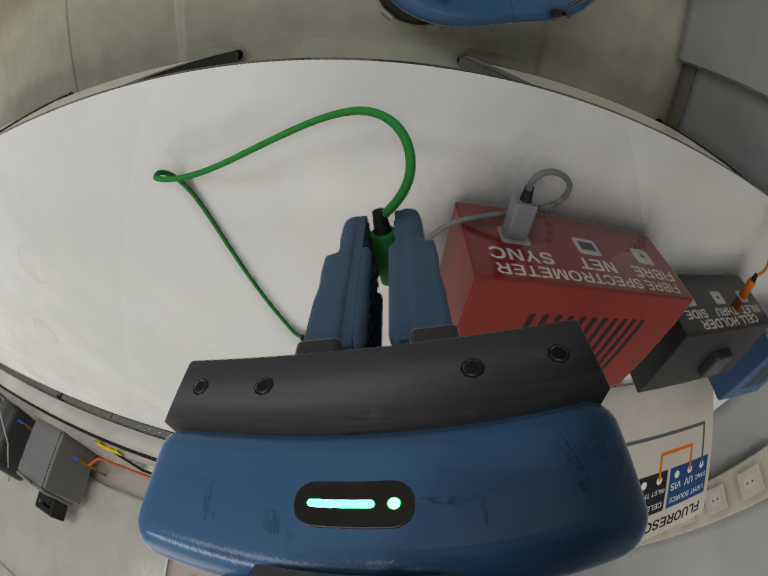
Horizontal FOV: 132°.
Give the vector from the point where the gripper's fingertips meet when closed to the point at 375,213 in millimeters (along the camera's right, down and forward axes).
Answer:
(-5, -8, -17)

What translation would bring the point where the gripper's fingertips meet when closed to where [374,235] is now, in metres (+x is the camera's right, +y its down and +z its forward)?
(-0.005, 0.000, -0.011)

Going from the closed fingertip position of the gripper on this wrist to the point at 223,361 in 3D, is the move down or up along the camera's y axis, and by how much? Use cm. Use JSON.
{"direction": "down", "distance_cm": 4.0}

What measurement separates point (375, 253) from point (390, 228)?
0.52 inches

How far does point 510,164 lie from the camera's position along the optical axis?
210mm

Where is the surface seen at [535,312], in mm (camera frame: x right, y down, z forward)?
(93, 15, 189)

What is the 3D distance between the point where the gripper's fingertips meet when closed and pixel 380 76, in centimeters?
10.8

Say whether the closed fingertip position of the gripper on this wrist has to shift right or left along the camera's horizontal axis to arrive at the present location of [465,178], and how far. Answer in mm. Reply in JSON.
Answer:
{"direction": "right", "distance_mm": 56}

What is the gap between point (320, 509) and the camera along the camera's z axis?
0.04 m

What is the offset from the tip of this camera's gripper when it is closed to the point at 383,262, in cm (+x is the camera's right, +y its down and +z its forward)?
(-0.1, 1.1, -0.6)

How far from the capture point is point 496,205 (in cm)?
23.4

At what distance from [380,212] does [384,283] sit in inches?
1.39

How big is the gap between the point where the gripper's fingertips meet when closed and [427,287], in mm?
61

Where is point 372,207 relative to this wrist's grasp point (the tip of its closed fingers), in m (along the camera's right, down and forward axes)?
(-0.009, -0.037, 0.089)

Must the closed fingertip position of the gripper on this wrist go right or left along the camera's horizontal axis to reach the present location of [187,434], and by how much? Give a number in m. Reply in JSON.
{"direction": "left", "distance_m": 0.043}

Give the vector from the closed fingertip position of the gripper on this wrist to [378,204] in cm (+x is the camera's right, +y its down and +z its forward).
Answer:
(-0.5, -3.9, 8.7)

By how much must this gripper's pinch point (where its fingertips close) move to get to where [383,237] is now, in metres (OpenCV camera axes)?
(-0.001, 0.001, -0.013)

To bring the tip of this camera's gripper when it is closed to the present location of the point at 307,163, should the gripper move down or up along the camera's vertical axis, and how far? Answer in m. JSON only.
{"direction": "up", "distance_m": 0.064}

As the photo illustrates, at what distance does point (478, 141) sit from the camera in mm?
201
